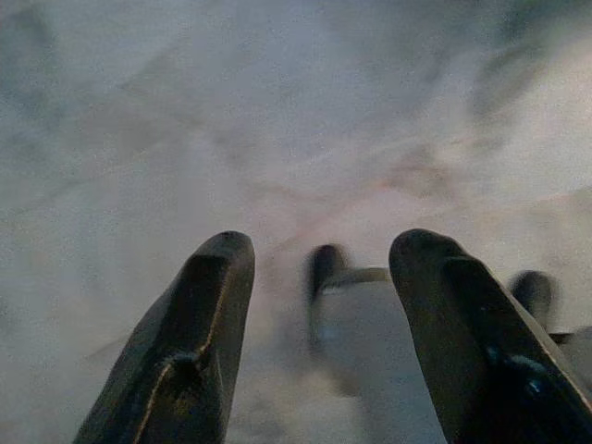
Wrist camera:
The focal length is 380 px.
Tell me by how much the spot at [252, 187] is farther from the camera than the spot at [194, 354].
22.7 inches
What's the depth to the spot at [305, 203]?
25.0 inches
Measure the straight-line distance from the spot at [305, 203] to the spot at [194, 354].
22.8 inches
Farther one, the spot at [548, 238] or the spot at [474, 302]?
the spot at [548, 238]
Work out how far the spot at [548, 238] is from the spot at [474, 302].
26.9 inches
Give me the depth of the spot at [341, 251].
25.0 inches
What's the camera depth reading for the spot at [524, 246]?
24.8 inches
